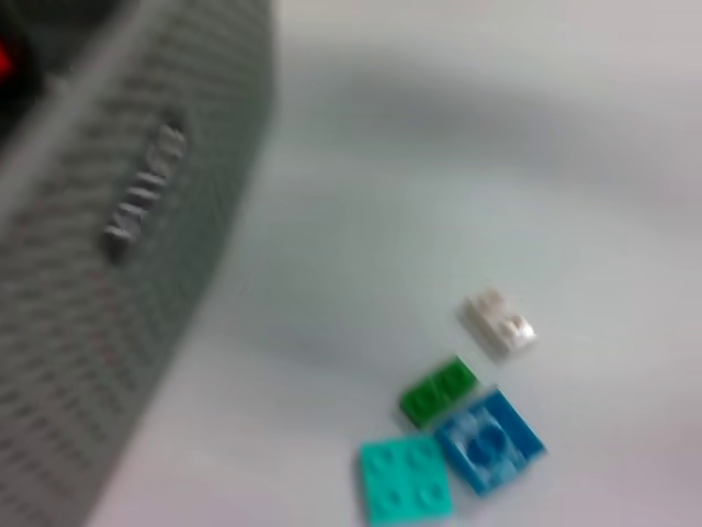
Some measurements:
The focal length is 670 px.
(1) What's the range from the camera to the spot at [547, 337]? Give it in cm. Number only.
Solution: 29.5
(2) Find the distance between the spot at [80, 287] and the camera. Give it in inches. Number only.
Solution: 7.9
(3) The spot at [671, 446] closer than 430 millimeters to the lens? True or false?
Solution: True.
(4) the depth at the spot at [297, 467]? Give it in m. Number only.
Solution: 0.265
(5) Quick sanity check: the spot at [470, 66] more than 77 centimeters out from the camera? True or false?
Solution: False.
